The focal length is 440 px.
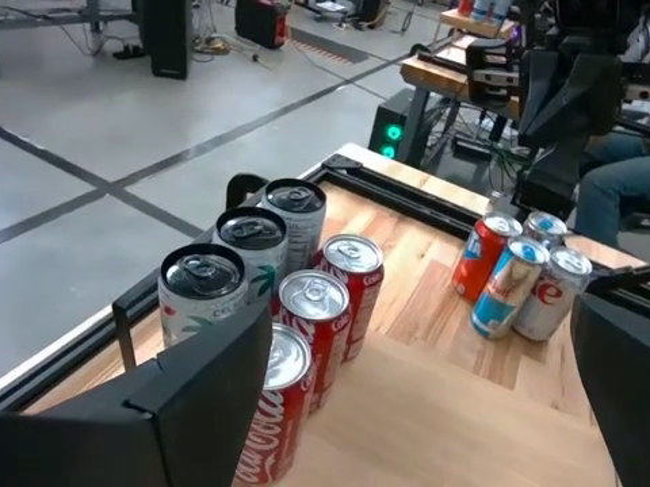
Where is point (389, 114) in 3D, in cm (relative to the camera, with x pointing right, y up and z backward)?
(32.6, 64.9, -218.6)

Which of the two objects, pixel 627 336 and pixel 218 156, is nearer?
pixel 627 336

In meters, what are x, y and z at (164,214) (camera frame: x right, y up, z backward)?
(-0.742, 0.136, -2.124)

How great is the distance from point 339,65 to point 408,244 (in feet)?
13.384

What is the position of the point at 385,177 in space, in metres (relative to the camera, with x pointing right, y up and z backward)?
(0.117, 0.127, -0.841)

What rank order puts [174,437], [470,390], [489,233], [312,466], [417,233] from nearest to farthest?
[174,437], [312,466], [470,390], [489,233], [417,233]

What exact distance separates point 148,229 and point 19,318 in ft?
2.014

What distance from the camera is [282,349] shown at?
297mm

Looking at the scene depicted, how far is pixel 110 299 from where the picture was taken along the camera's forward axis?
5.482 feet

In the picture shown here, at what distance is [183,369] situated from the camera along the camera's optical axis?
7.2 cm

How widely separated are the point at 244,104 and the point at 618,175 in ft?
8.375

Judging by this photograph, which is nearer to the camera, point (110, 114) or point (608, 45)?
point (608, 45)

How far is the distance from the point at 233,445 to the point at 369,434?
33.6 centimetres

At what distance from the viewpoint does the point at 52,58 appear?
3425 mm

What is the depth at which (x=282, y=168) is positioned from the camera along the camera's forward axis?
2654 mm

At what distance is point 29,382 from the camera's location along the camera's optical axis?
415mm

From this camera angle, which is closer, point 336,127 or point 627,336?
point 627,336

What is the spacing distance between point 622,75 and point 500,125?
2453mm

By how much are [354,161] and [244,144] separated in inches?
81.87

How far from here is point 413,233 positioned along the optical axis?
73.5cm

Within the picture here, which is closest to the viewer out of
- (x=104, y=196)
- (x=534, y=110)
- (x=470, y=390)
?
(x=534, y=110)

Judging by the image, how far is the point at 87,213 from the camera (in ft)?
6.748

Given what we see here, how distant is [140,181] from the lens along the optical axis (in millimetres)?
2322
